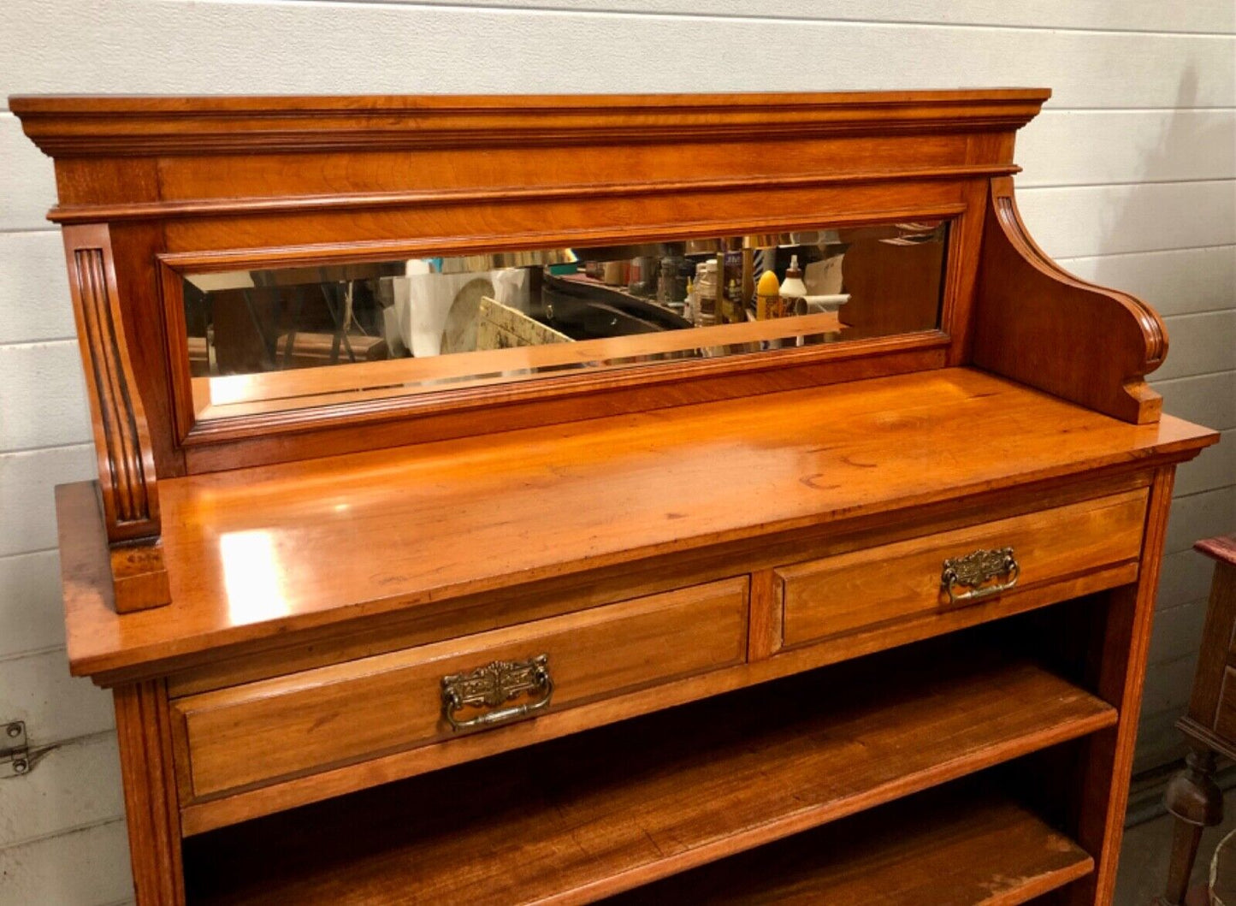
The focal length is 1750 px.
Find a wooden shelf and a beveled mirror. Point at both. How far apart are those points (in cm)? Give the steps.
Wooden shelf: at (653, 791), depth ~ 187.1 cm
Beveled mirror: at (545, 311), depth ~ 191.1 cm
Offset across the image ~ 52.9 cm
Depth offset = 191.1 - 187.1 = 4.0 cm
Distance = sqrt(offset across the image**2 + depth offset**2) = sqrt(52.9**2 + 4.0**2) = 53.1 cm
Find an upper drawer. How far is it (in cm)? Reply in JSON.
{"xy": [483, 700], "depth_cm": 162.3}
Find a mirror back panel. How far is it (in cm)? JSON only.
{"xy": [519, 252], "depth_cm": 187.6}
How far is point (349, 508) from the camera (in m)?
1.698
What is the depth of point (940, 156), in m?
2.074
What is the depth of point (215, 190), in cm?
172.8
